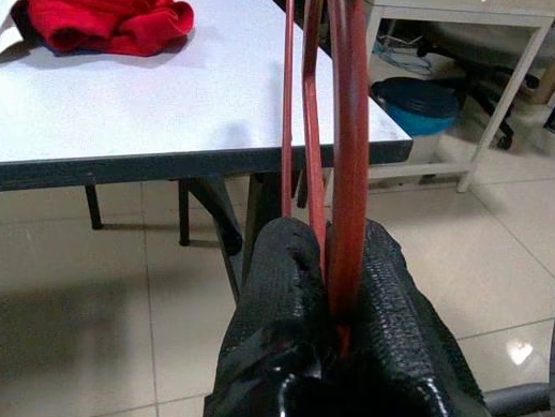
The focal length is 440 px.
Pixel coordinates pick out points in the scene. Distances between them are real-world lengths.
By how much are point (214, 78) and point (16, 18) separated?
0.516 feet

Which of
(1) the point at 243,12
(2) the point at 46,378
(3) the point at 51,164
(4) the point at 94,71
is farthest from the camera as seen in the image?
(2) the point at 46,378

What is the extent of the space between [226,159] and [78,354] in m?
0.832

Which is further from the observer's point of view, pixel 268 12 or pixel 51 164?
pixel 268 12

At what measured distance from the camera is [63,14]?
28.5cm

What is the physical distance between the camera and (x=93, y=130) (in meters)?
0.236

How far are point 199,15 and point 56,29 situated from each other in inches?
5.79

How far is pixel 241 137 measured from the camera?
0.247 meters

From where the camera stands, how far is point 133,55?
0.313 m

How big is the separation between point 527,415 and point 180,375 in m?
0.649

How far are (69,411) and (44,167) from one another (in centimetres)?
78.9

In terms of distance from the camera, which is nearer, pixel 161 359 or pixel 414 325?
pixel 414 325

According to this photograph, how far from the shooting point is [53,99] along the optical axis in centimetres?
25.5

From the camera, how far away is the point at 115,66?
0.294 m

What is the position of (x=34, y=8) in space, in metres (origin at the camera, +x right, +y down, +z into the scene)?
(-0.161, -0.133, 0.283)

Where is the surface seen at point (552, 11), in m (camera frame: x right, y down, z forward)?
(0.719, -0.516, 1.100)

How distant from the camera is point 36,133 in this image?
22.8 centimetres

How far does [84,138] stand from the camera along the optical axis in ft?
0.751

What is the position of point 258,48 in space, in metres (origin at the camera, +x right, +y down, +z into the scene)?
(-0.016, -0.130, 0.347)

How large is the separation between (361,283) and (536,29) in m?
1.367

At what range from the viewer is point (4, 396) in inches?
33.14

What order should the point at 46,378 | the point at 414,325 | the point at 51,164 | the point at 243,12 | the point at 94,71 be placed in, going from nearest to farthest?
the point at 414,325, the point at 51,164, the point at 94,71, the point at 243,12, the point at 46,378

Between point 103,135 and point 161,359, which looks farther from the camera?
point 161,359
